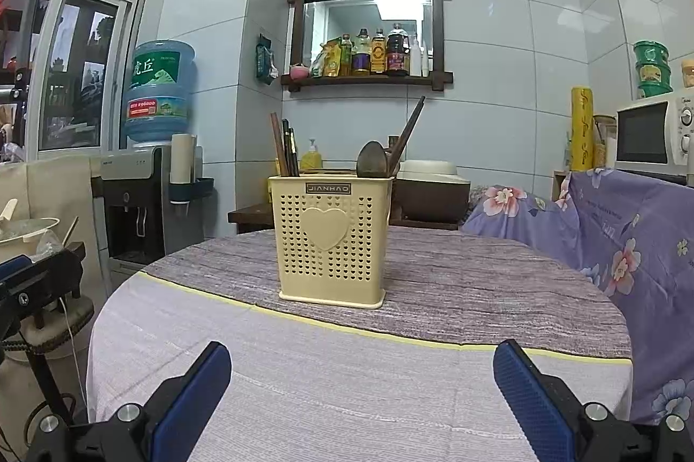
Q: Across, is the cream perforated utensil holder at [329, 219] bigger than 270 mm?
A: Nope.
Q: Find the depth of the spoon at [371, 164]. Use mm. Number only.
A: 344
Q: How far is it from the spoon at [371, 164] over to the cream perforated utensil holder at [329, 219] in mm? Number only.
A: 78
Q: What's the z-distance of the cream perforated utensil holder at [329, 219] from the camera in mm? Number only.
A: 368
